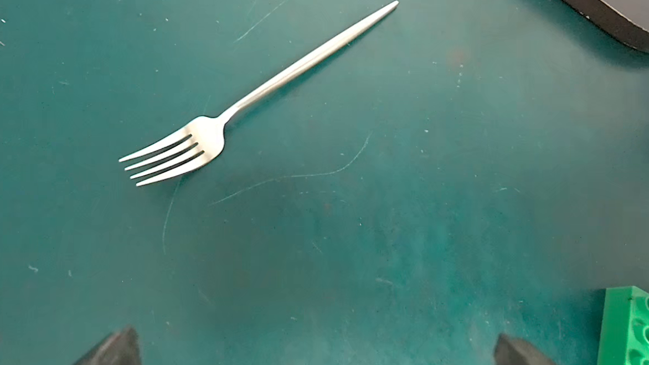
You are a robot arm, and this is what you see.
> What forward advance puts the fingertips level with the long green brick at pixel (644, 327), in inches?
3.1 inches
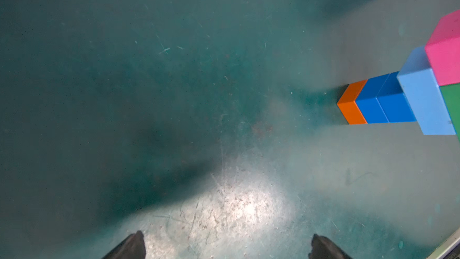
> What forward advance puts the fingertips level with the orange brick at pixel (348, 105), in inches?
4.6 inches
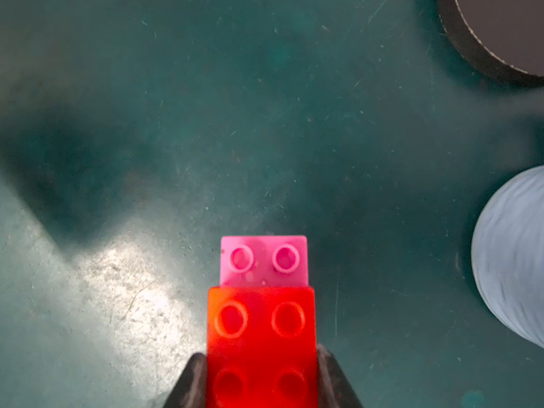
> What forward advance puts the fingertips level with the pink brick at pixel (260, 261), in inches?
0.4 inches
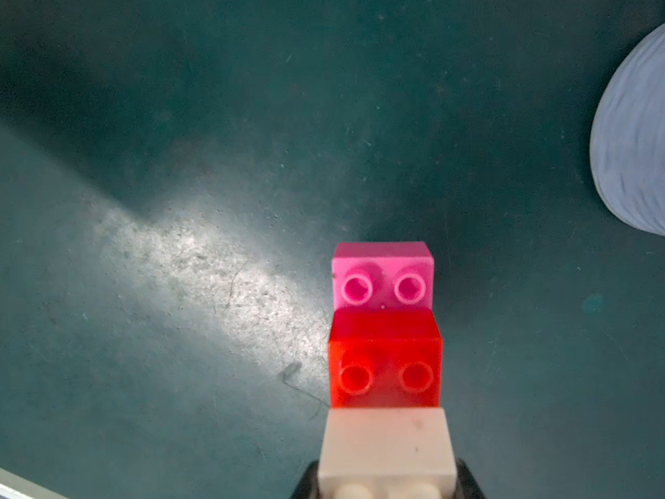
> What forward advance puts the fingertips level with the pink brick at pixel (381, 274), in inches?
1.5 inches
